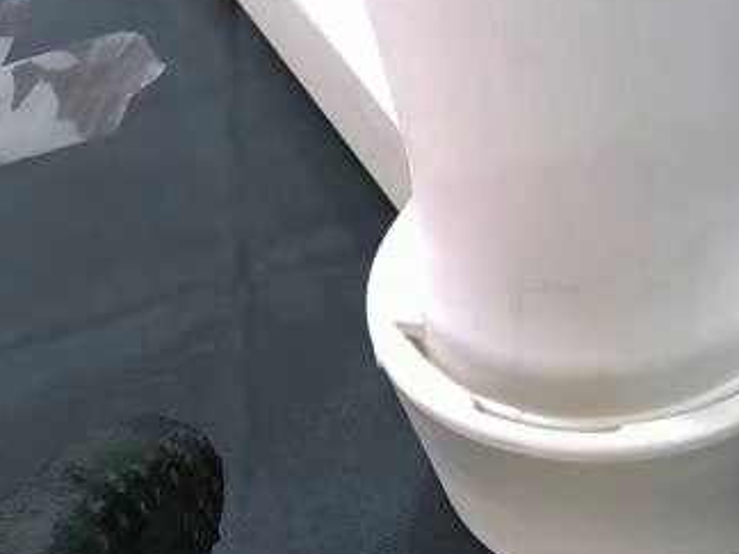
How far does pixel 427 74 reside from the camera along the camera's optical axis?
7.1 centimetres

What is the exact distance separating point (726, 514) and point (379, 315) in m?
0.042

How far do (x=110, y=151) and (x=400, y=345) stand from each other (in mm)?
213

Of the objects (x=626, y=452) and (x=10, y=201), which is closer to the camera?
(x=626, y=452)

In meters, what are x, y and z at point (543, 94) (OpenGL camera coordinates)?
(0.013, 0.013, -0.068)

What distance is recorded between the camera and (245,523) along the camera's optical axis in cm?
16.9

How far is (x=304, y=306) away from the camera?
208mm

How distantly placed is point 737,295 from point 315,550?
0.337ft

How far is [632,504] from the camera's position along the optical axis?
89 millimetres

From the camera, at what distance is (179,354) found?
0.688 feet

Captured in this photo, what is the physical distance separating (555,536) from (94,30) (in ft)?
0.998

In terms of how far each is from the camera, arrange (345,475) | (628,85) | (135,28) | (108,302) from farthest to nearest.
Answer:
(135,28) > (108,302) > (345,475) > (628,85)

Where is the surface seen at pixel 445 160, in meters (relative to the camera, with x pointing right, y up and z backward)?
(0.006, 0.009, -0.076)

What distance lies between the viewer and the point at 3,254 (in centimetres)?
26.3

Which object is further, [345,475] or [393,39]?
[345,475]

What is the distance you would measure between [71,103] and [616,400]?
0.271 metres

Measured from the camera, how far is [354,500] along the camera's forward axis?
165 millimetres

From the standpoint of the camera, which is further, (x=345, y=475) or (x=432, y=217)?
(x=345, y=475)

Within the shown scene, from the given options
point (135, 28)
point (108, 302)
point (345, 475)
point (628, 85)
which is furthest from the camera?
point (135, 28)

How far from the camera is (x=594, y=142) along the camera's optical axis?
0.069m

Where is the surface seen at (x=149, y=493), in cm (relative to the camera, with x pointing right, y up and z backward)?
(-2.0, -1.9, -8.4)

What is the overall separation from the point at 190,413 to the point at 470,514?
9.7 centimetres

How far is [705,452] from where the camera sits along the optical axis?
0.083 m
